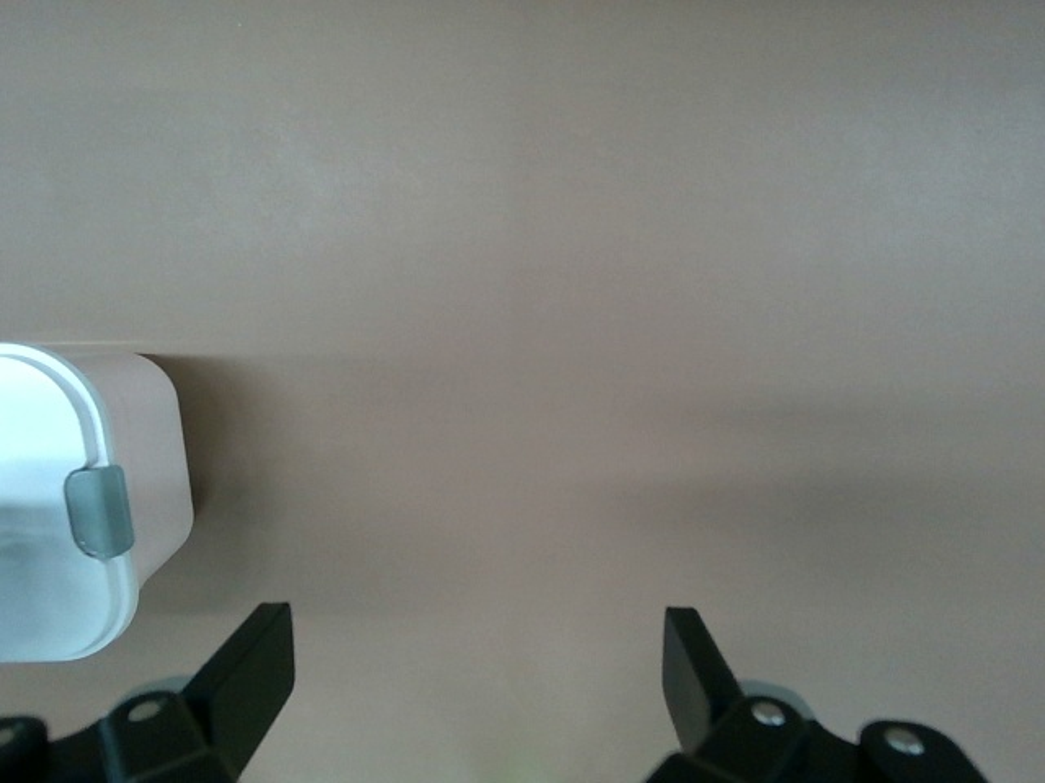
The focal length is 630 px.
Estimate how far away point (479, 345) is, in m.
0.562
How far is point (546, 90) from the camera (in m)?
0.516
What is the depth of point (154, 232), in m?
0.550
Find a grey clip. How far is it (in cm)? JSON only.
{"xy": [97, 511], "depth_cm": 43.8}
